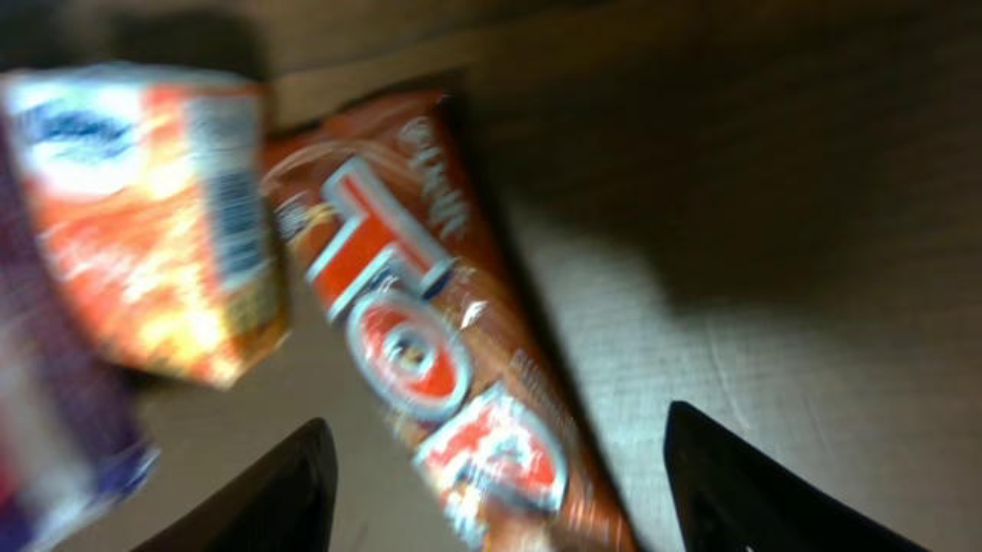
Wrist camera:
Operator: How wide does the hand have to open to take the package at pixel (134, 137) in inches? No need to be exact.
Robot: 2 inches.
Operator: Estimate the physical length of the package at pixel (134, 137) from the picture.
a) 3 inches b) 6 inches
Robot: a)
